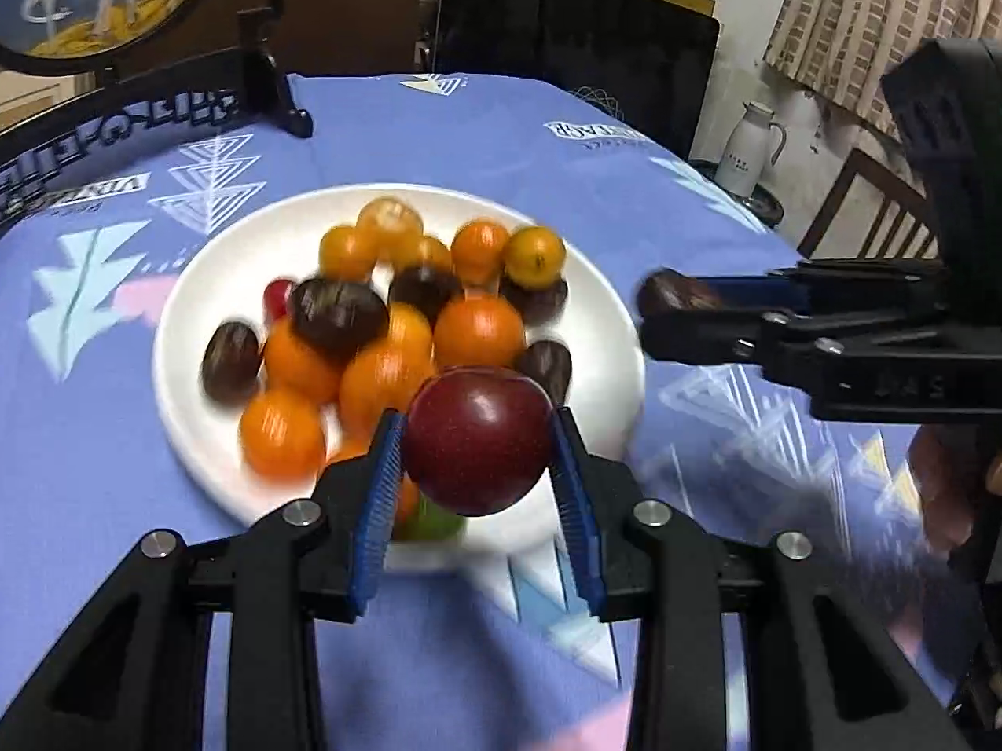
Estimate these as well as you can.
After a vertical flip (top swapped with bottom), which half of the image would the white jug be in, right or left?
right
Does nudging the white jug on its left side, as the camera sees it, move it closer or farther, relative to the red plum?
farther
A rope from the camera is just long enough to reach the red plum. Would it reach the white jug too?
no
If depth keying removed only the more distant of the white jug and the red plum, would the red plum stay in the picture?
yes
